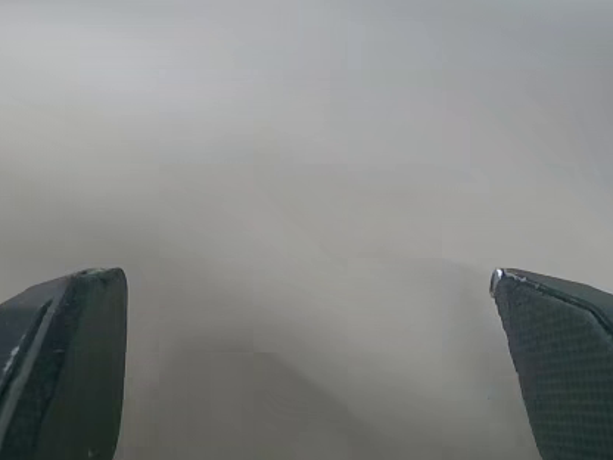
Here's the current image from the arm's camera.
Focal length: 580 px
> please estimate depth for the spot at (120, 370)
Use mm.
about 86 mm
> Which one is more distant from the lens: the spot at (376, 422) or the spot at (375, 254)?
the spot at (375, 254)
> Quick sanity check: the spot at (531, 443) more than 50 mm out from the camera?
yes
> what is distance of the spot at (361, 391) to the camera
Use mm.
about 99 mm
> Can you tell how far the spot at (327, 260) is from the camera? Use mm.
about 119 mm
> The spot at (120, 370) from the spot at (264, 403), distance? Use mm.
about 25 mm
> Could you tell me how far apart the spot at (531, 443) and the spot at (375, 254) really are? Use mm.
about 45 mm
> Measure how far the spot at (376, 422) and the spot at (361, 391) are from each other. Use mm.
about 6 mm
